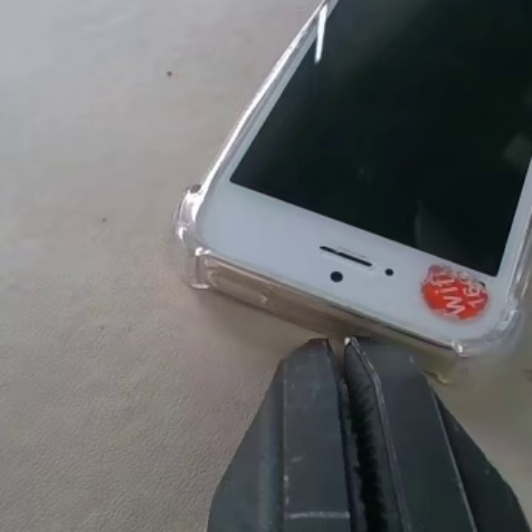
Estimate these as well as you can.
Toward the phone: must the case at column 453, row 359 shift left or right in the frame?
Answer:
Left.
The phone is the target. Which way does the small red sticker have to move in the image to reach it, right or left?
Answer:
Left.
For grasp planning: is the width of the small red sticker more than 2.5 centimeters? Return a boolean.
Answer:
False
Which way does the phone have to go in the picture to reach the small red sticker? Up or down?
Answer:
Down.
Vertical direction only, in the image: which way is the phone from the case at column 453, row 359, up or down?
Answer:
Up.
